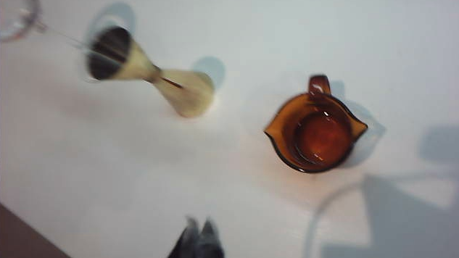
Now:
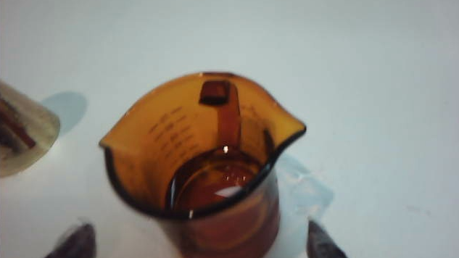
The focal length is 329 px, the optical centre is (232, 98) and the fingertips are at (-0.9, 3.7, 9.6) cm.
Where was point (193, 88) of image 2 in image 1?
[304, 97]
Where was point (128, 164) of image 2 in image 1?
[280, 140]
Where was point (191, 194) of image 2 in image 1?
[304, 132]
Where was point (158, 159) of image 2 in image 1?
[288, 126]
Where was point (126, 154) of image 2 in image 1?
[277, 133]
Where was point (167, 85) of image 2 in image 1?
[292, 99]
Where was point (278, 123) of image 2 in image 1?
[353, 122]
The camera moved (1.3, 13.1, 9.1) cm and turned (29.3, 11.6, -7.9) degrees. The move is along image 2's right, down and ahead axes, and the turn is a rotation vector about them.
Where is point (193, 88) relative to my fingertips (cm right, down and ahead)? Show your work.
Match in image 1: (304, 97)
Lens distortion: small
Corrected for the turn = (304, 97) rotated by (-29.3, -11.6, 7.9) degrees = (227, 286)
Disparity in y = 286 − 88 = 198 px
Pixels from centre = 286 − 98 = 188 px
Depth = (focal length × move down − pixels from centre × move ahead) / disparity = (329 × 13.1 − 188 × 9.1) / 198 = (4309.9 − 1710.8) / 198 = 2599.1 / 198 = 13.1 cm
Right of the camera = (x − centre x) × depth / focal length = (193 − 232) × 13.1 / 329 = -1.6 cm
Down from the camera = (y − centre y) × depth / focal length = (88 − 98) × 13.1 / 329 = -0.4 cm
Offset = (right, down, depth) − fingertips = (-1.6, -0.4, 13.1) − (-0.9, 3.7, 9.6) = (-0.7, -4.1, 3.5) cm
Between the fingers? no
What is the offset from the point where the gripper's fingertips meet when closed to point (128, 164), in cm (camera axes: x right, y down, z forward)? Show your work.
Match in image 1: (280, 140)
Lens distortion: small
Corrected for the turn = (280, 140) rotated by (-29.3, -11.6, 7.9) degrees = (194, 344)
Disparity in y = 344 − 164 = 180 px
Pixels from centre = 344 − 98 = 246 px
Depth = (focal length × move down − pixels from centre × move ahead) / disparity = (329 × 13.1 − 246 × 9.1) / 180 = (4309.9 − 2238.6) / 180 = 2071.3 / 180 = 11.5 cm
Right of the camera = (x − centre x) × depth / focal length = (128 − 232) × 11.5 / 329 = -3.6 cm
Down from the camera = (y − centre y) × depth / focal length = (164 − 98) × 11.5 / 329 = 2.3 cm
Offset = (right, down, depth) − fingertips = (-3.6, 2.3, 11.5) − (-0.9, 3.7, 9.6) = (-2.7, -1.4, 1.9) cm
Between the fingers? no
